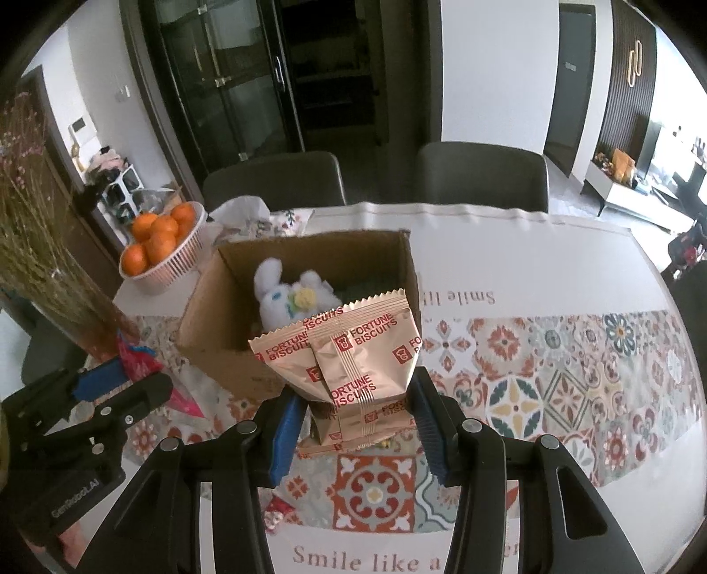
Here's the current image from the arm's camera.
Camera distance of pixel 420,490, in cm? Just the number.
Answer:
25.6
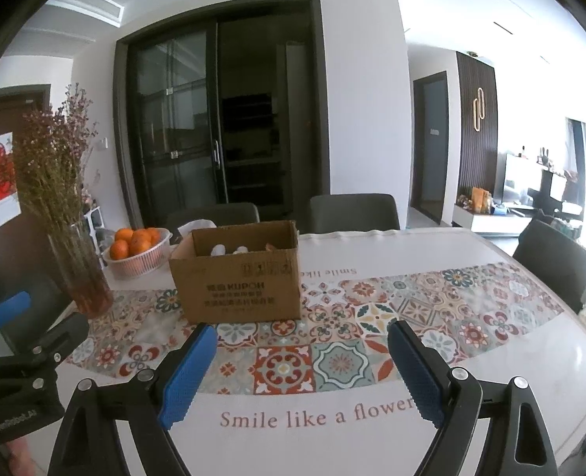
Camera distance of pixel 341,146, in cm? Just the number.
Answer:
149.3
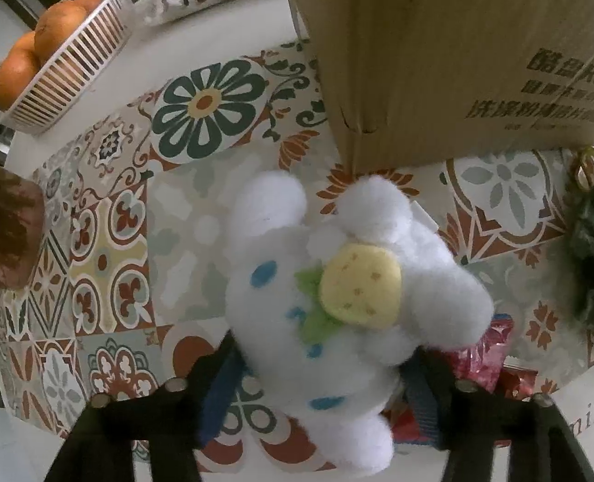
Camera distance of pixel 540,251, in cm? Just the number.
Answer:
12.6
